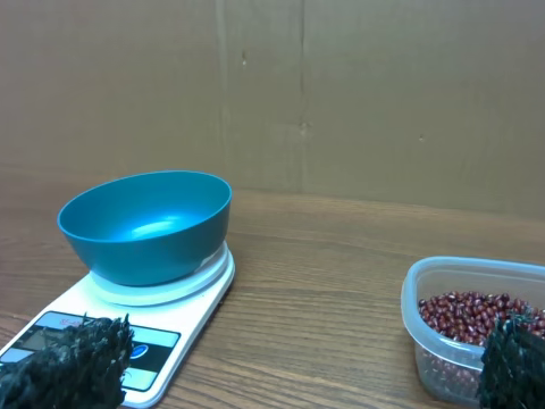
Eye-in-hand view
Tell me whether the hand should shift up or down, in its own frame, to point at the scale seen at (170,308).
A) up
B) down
B
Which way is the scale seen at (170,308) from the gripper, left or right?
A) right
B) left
B
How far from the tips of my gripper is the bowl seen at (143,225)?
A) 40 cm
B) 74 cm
A
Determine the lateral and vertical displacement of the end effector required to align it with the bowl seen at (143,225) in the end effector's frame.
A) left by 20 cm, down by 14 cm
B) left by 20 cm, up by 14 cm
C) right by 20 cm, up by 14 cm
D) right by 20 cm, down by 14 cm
A
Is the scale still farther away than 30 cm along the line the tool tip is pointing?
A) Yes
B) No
B
